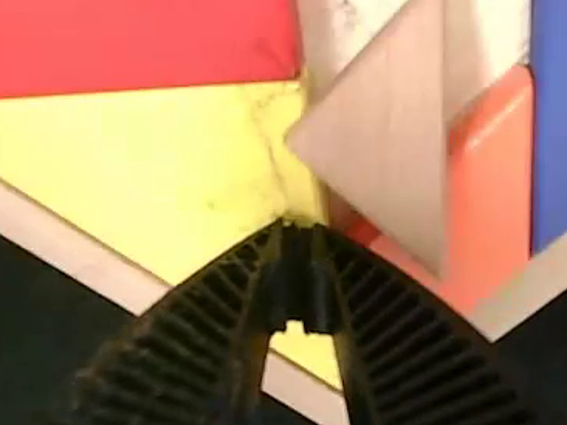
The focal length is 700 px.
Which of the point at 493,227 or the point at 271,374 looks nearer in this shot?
the point at 493,227

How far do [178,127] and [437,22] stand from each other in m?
0.046

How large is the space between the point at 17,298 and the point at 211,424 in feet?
0.248

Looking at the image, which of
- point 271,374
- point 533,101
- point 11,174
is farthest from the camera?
point 271,374

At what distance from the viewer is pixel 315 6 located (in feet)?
0.349

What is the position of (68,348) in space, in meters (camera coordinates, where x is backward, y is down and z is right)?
(-0.157, 0.028, -0.045)

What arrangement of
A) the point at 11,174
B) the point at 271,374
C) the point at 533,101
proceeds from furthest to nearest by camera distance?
the point at 271,374 > the point at 11,174 > the point at 533,101

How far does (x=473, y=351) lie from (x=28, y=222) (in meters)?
0.084

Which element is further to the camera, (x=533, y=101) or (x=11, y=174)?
(x=11, y=174)

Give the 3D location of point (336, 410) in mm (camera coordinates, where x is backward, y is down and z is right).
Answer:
(-157, 43, 12)

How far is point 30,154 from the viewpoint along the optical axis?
0.413 feet

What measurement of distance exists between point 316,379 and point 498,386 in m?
0.066

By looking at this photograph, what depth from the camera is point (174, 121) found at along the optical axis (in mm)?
118

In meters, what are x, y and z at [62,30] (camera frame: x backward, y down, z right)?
(-0.110, -0.028, -0.034)

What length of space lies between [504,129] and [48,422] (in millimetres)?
77

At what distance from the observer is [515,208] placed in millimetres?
120

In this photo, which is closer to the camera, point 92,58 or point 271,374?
point 92,58

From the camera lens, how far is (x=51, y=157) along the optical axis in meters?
0.126

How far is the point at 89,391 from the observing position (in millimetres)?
94

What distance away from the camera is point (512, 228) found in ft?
0.401

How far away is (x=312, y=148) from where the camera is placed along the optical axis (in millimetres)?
115

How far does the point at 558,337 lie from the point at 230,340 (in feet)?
0.250

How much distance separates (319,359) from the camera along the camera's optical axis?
14.9 cm
